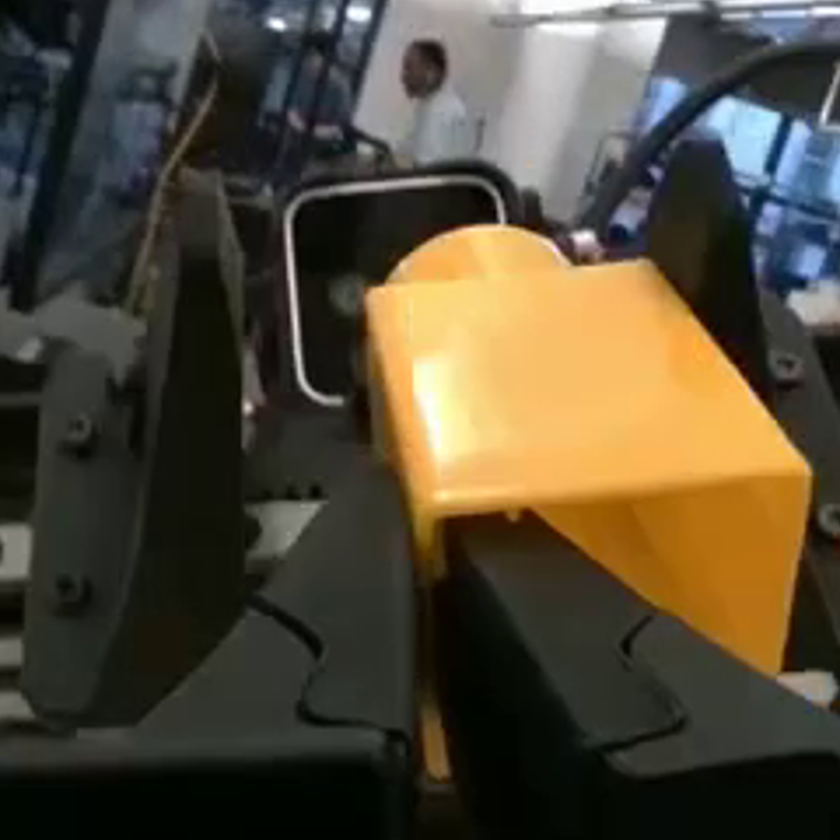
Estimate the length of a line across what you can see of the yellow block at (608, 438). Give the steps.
Real size ≈ 4.0 cm
Edges: (373, 366), (808, 499)
Size in the image = sqrt((808 - 373)^2 + (499 - 366)^2) = 455 px
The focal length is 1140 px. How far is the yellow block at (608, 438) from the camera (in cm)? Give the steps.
Distance from the camera = focal length * real size / size in the image = 1140 * 4.0 / 455 = 10.0 cm
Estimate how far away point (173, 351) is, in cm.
12.1
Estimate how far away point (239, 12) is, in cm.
505.2
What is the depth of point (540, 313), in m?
0.113
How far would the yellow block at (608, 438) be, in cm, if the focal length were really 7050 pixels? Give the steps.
Distance from the camera = focal length * real size / size in the image = 7050 * 4.0 / 455 = 62.0 cm
